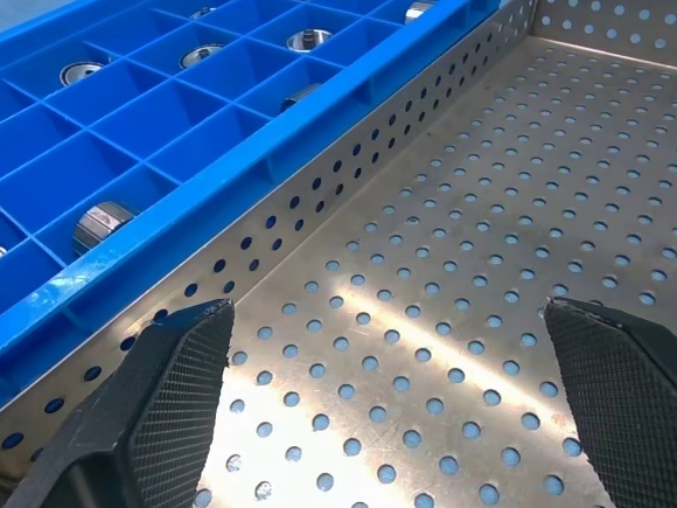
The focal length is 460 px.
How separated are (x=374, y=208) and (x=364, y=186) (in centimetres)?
1.7

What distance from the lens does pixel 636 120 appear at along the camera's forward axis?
292 millimetres

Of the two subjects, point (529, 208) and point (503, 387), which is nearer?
point (503, 387)

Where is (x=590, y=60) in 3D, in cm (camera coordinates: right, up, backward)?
(18.5, 14.3, -33.9)

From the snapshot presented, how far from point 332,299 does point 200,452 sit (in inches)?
5.89

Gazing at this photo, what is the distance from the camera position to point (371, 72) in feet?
0.784

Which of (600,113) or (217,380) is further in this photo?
(600,113)

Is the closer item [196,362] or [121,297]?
[196,362]

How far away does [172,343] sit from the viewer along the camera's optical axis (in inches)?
2.83

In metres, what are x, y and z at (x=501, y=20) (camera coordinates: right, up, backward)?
(0.111, 0.159, -0.315)

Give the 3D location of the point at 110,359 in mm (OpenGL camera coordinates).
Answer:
(-88, -41, -176)

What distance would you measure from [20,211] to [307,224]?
14.8cm

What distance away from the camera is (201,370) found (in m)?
0.080

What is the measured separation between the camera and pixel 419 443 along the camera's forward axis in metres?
0.182

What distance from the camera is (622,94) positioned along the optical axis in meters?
0.310

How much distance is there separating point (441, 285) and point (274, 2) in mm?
255

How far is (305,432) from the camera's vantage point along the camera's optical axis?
18.7 cm

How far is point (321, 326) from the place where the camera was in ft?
0.710

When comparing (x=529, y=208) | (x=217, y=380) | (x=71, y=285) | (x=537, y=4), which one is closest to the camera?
(x=217, y=380)

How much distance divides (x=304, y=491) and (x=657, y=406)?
5.48 inches

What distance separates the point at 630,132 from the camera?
28.5cm

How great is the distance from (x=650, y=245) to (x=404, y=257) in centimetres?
12.3

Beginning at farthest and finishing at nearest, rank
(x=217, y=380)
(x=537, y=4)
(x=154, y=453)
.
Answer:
(x=537, y=4), (x=217, y=380), (x=154, y=453)
